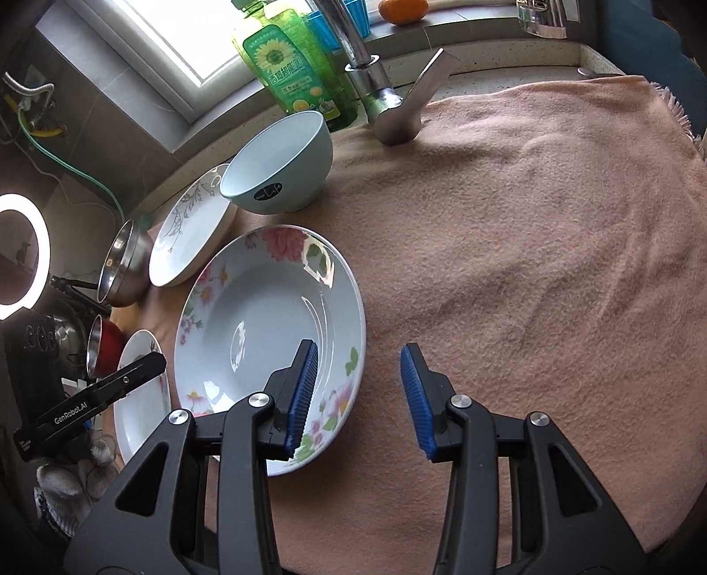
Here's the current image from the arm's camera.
**depth from camera for the surface at (361, 451)
Roughly is fine.**
144 mm

**I want to know how far the deep floral plate at (265, 327) is from the camera. Roughly is fine.**
202 mm

**Locate a peach towel and estimate the distance from the camera (mm).**
(508, 266), 149 mm

